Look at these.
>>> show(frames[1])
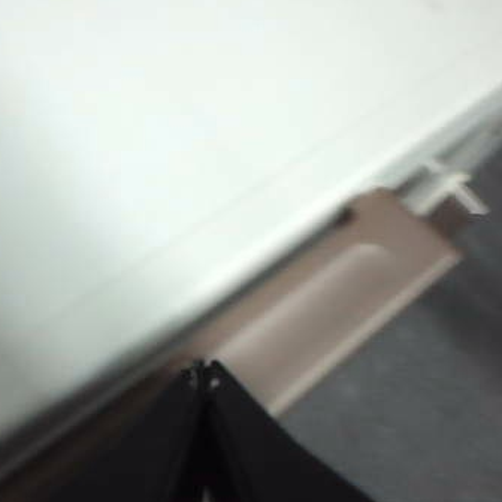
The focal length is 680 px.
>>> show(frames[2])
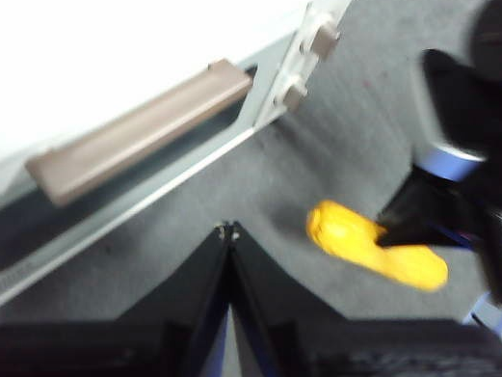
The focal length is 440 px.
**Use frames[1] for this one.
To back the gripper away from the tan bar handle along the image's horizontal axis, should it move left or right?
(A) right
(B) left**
B

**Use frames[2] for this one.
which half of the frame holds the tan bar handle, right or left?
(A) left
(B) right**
A

